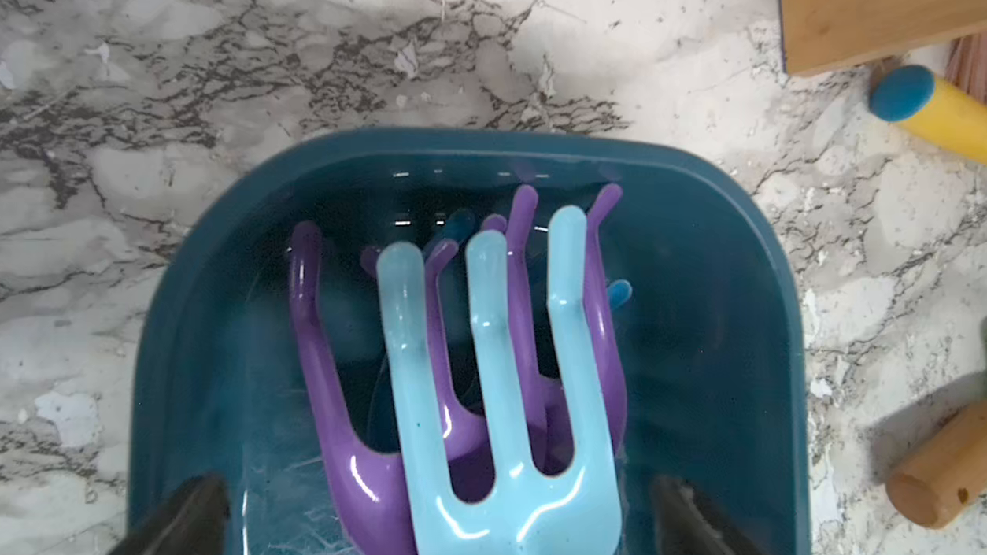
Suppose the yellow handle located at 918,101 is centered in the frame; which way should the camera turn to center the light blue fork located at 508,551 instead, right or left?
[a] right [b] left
b
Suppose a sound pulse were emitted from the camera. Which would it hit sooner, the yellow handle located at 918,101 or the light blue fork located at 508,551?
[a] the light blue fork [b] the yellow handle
a
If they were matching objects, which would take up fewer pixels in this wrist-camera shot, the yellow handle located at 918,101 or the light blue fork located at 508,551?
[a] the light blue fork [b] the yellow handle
b
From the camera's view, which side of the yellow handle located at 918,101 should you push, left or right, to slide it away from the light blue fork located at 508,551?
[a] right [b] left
b
